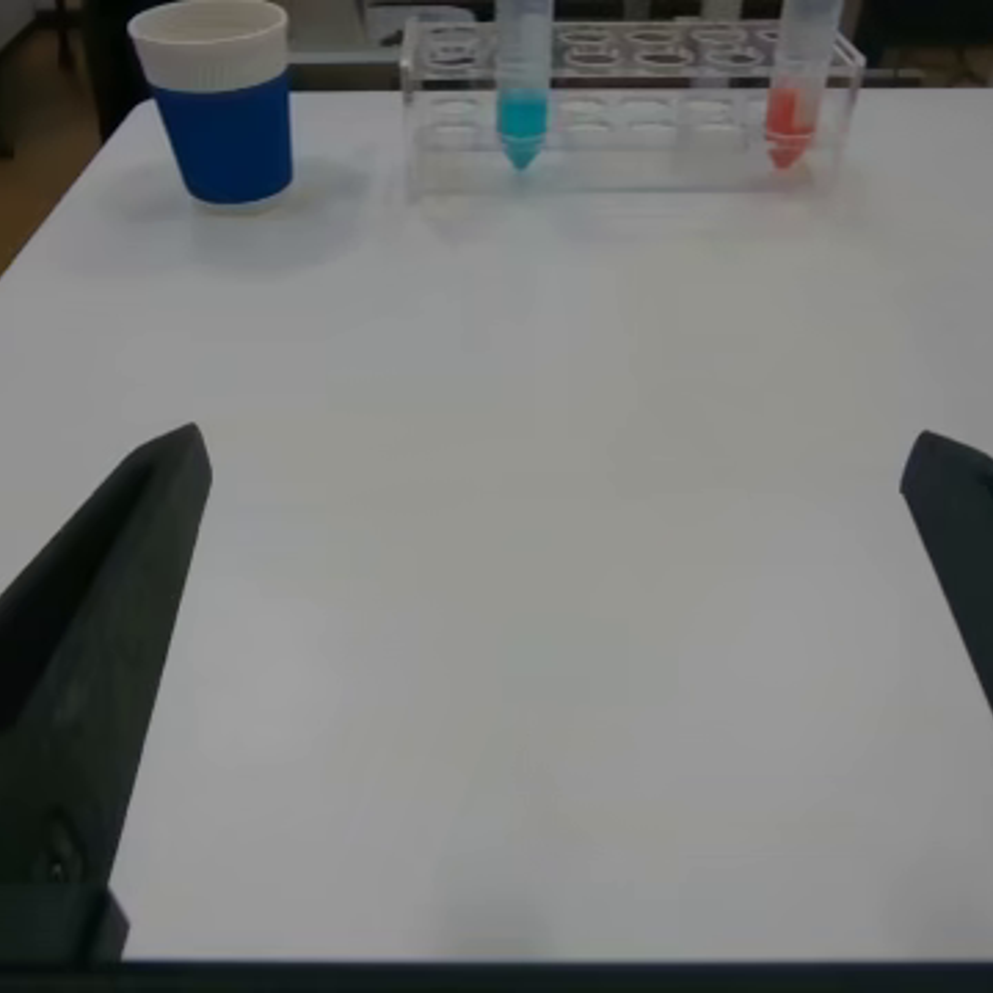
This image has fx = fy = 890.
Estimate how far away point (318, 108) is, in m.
0.589
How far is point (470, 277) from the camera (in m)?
0.432
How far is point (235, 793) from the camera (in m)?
0.241
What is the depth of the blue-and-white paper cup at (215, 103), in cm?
43.5
